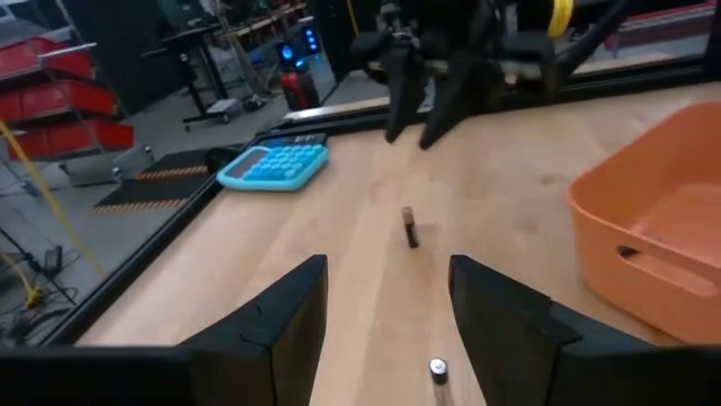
[INFO] approach-axis distance from fingertips to the small battery at (409, 220) (centimeters): 22.5
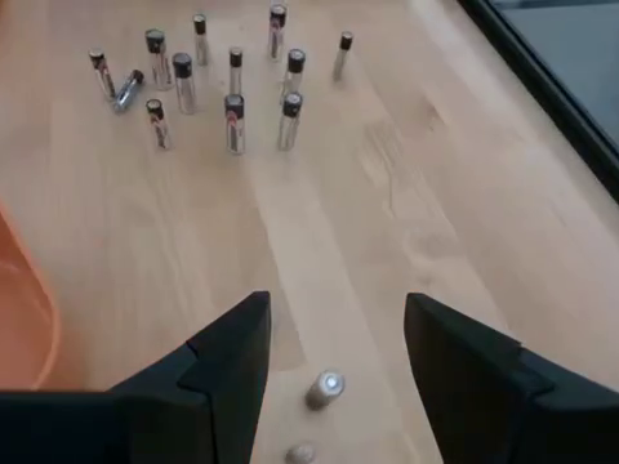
[INFO] approach-axis distance from fingertips to the black-and-silver battery at (183, 63) (centimeters): 24.1
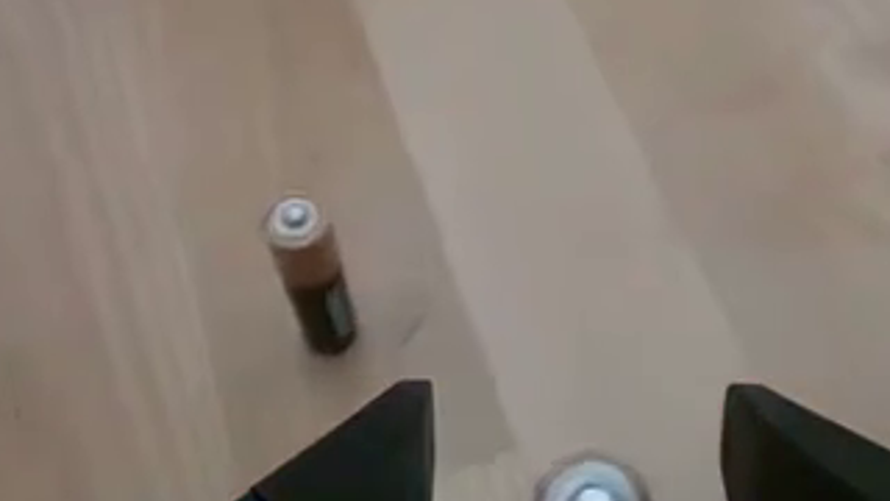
[INFO] approach-axis distance from fingertips to the copper-topped black battery at (301, 235) (centimeters): 2.9
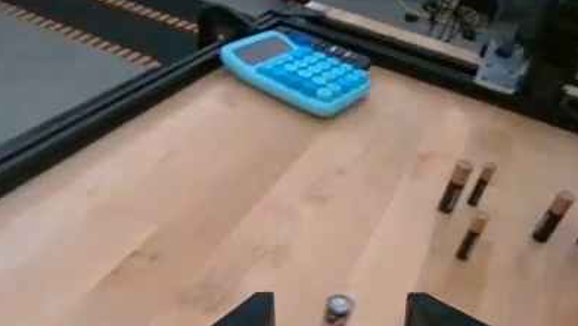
[INFO] approach-axis distance from fingertips to the silvery cylindrical battery at (339, 303) (centimeters): 13.8
